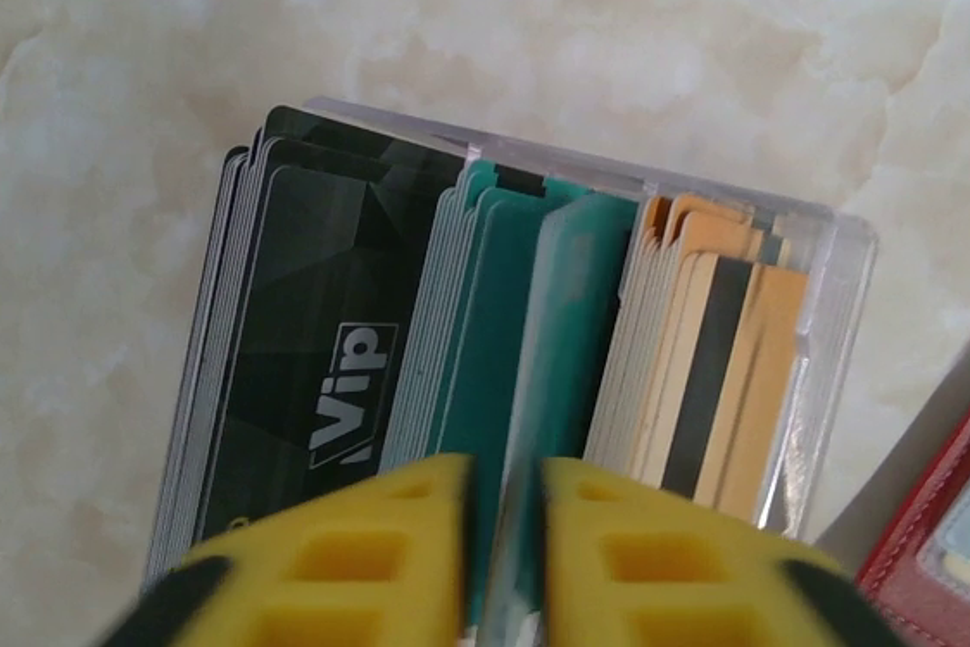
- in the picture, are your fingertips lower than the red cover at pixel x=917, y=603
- no
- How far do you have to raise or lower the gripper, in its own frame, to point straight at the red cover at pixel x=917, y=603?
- down: 0.068 metres
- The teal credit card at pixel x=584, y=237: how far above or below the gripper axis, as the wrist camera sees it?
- up: 0.022 metres
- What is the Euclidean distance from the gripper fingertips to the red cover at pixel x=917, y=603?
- 0.120 metres
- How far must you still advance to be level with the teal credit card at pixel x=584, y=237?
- 0.036 metres
